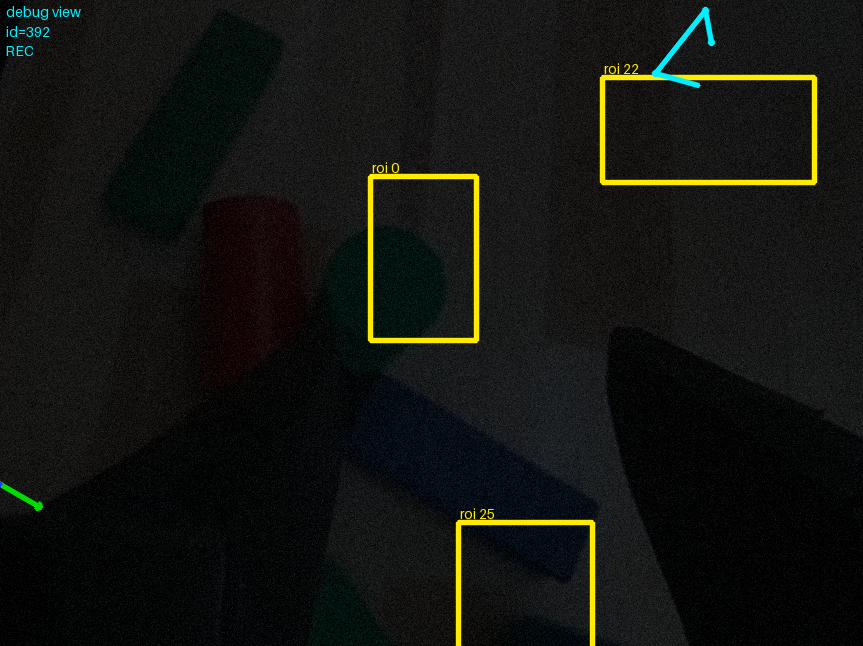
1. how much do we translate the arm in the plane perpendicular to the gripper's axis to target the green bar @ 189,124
The move is 7.9 cm left and 0.1 cm up.
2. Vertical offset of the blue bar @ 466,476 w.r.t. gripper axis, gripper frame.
Looks like 8.7 cm down.
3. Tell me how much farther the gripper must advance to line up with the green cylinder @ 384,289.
Around 7.1 cm forward.
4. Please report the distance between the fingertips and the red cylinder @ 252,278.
About 11.6 cm straight-line.
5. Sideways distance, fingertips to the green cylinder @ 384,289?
1.7 cm left, approximately.
